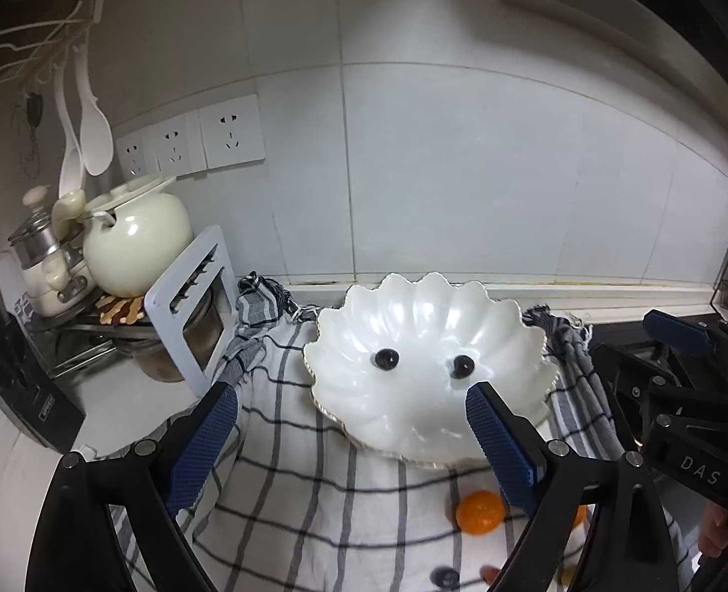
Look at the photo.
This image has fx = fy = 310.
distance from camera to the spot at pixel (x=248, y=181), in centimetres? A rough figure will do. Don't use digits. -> Thirty-eight centimetres.
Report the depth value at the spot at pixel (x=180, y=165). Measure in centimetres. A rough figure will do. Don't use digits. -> Thirty-five centimetres.
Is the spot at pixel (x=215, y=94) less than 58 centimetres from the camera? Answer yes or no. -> Yes.
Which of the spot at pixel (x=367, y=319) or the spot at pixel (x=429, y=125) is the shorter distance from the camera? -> The spot at pixel (x=429, y=125).
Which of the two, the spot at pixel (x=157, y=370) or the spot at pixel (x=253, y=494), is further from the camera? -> The spot at pixel (x=157, y=370).
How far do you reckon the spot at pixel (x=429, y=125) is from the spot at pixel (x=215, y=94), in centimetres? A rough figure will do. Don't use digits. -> Twenty-eight centimetres.
